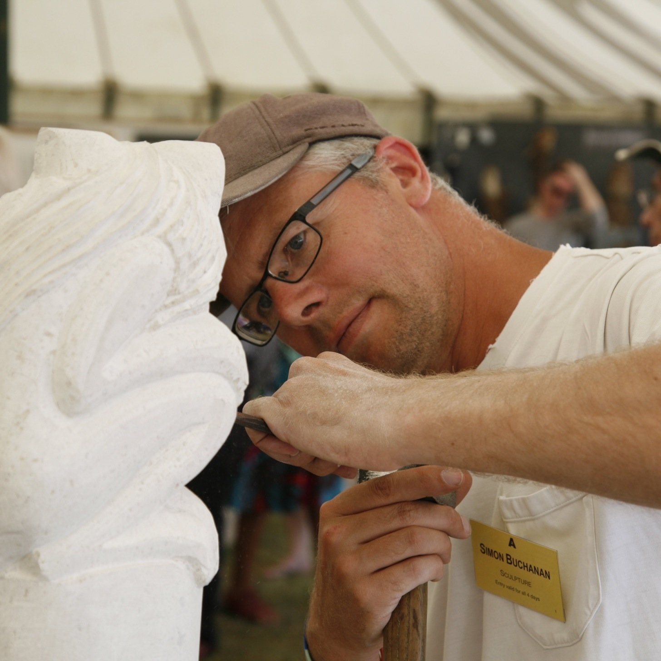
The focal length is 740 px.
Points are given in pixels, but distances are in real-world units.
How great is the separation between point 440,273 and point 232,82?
3636 mm

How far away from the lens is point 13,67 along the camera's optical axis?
4215 millimetres

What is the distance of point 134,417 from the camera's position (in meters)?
0.75

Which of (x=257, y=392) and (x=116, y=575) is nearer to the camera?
(x=116, y=575)

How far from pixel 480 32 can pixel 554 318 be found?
4118 mm

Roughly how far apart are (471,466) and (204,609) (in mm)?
568

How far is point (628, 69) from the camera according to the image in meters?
4.62

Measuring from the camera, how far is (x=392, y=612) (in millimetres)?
1034

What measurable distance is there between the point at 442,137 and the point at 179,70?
1700 mm

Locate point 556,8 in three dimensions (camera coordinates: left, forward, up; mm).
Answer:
(-1340, 4375, 1905)

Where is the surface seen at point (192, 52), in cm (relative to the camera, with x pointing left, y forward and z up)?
(86, 462, 174)

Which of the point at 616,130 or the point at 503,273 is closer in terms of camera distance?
the point at 503,273

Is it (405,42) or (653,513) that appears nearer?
(653,513)

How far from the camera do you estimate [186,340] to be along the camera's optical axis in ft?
2.61

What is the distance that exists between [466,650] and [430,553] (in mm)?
320

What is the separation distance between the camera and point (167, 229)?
2.57 ft

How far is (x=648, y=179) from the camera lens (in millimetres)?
3865

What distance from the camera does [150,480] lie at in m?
0.77

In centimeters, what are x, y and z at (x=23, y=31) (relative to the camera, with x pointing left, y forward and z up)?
(180, 434, 176)

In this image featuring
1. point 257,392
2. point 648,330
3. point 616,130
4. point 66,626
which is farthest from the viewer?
point 616,130

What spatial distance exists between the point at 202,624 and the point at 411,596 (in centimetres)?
37

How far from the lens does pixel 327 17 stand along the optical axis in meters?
4.81

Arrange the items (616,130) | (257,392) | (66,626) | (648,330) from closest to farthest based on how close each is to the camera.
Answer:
1. (66,626)
2. (648,330)
3. (257,392)
4. (616,130)
